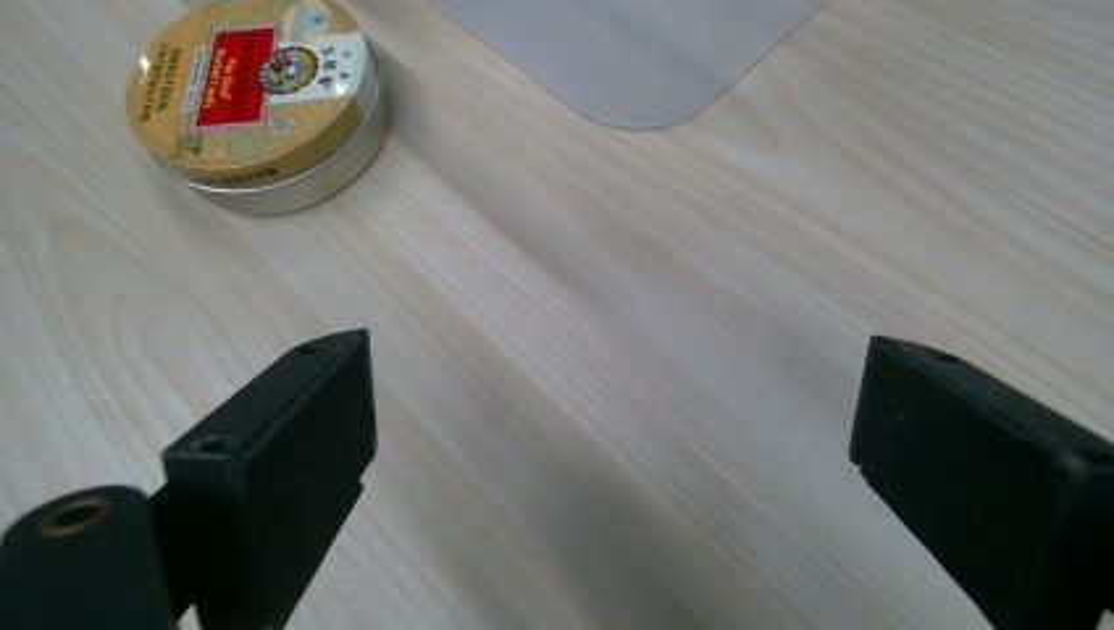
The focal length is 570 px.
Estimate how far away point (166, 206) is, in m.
0.174
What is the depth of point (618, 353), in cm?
15.0
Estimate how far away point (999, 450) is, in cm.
6.6
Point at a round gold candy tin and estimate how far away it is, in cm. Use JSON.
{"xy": [256, 103], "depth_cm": 15.8}
